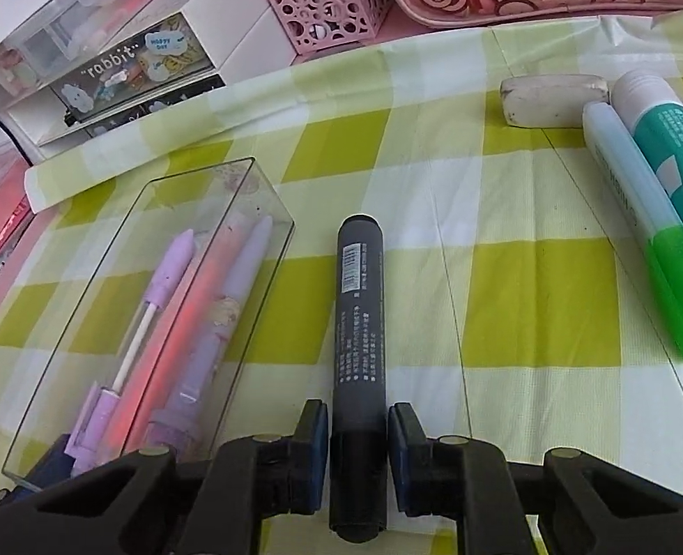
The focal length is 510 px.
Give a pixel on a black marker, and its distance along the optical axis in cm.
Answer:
[359, 298], 18.6 cm

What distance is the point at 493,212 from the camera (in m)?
0.21

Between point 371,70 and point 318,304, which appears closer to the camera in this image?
point 318,304

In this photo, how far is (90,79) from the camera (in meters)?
0.33

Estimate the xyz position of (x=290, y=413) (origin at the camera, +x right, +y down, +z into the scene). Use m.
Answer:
(-0.019, 0.050, 0.188)

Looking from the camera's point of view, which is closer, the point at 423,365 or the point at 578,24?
the point at 423,365

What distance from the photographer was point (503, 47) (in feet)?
0.86

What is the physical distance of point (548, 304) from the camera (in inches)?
6.81

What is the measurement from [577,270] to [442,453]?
4.34 inches

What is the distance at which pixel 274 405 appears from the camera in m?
0.19

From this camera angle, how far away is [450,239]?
21.0cm

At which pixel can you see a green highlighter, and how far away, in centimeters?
(658,229), 14.9 centimeters

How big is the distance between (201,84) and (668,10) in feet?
1.01

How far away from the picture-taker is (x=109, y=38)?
314 millimetres

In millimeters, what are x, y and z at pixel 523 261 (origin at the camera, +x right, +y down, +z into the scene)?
(69, -6, 189)

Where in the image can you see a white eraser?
[553,100]

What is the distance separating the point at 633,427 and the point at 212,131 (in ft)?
0.96

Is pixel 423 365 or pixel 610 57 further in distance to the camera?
pixel 610 57

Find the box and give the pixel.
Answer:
(205,173)

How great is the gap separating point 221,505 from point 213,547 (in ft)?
0.03

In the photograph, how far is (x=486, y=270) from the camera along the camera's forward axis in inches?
7.61
